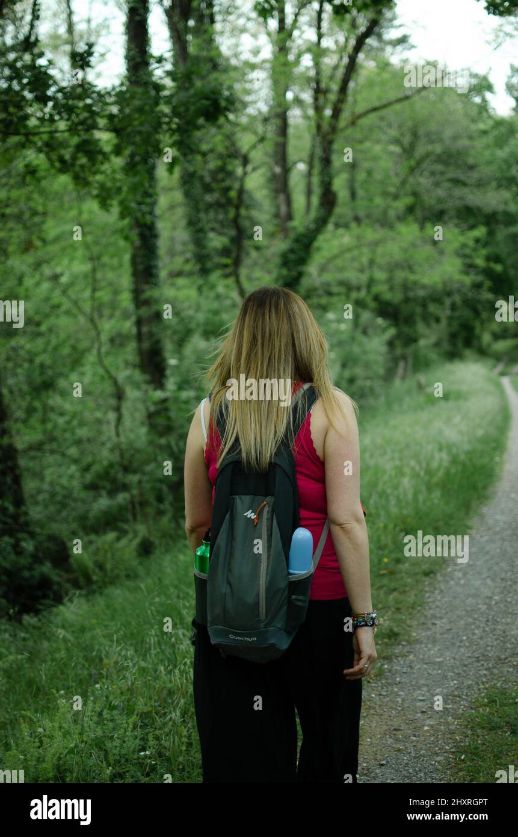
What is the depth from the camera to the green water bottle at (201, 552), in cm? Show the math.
Edge pixels: (207, 530), (205, 575)
Physical span across the line of sight ≈ 15.8 cm
Span in pixels = √((207 − 205)² + (575 − 530)²) = 45 px
Focal length ≈ 650 px
Depth = focal length × physical span ÷ span in pixels = 650 × 15.8 ÷ 45 = 228.2 cm
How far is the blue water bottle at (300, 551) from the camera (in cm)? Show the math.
Edge pixels: (302, 527), (300, 575)
Physical span across the line of sight ≈ 15.8 cm
Span in pixels = √((302 − 300)² + (575 − 527)²) = 48 px
Depth = focal length × physical span ÷ span in pixels = 650 × 15.8 ÷ 48 = 214.0 cm
